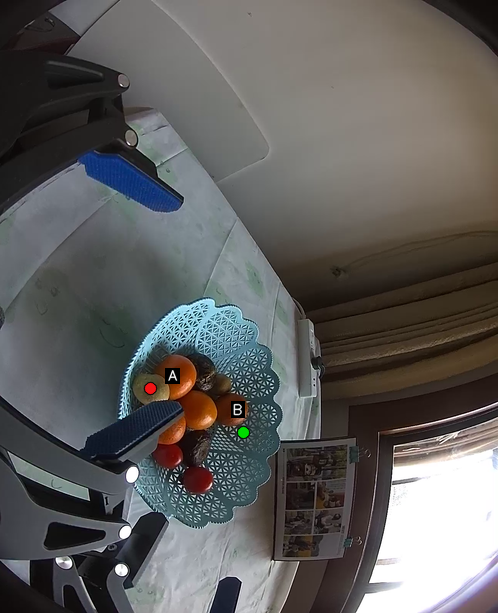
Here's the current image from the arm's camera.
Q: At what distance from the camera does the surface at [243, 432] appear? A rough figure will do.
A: roughly 26 cm
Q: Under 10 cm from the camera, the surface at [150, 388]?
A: no
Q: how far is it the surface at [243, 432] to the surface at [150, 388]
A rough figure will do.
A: roughly 16 cm
